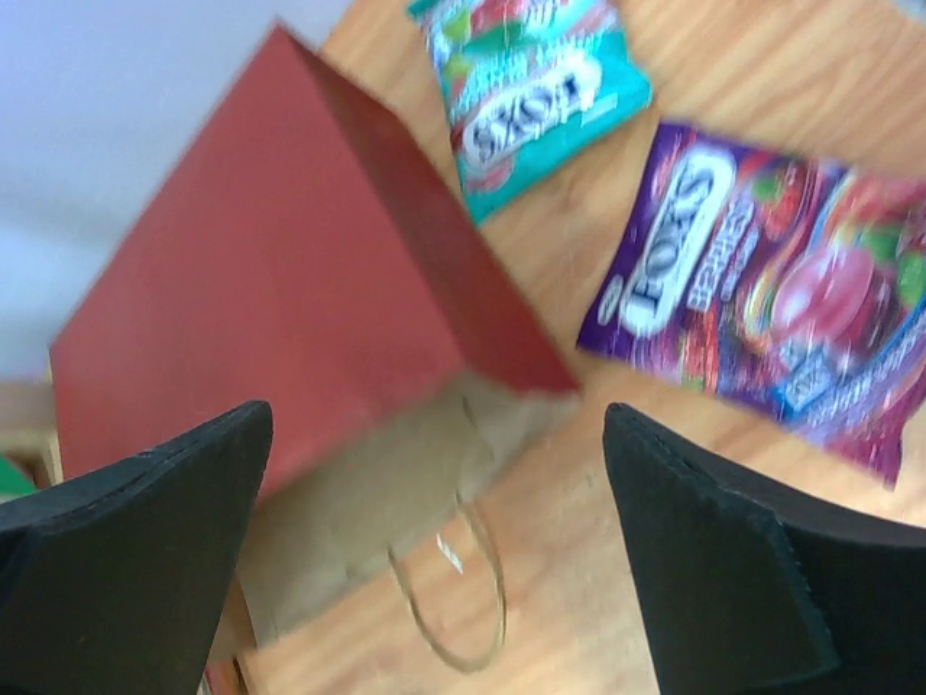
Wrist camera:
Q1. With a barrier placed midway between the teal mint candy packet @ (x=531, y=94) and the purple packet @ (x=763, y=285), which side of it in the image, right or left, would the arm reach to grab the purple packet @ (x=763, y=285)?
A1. Right.

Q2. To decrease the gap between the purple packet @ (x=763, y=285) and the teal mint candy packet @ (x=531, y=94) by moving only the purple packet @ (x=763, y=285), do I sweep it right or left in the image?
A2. Left.

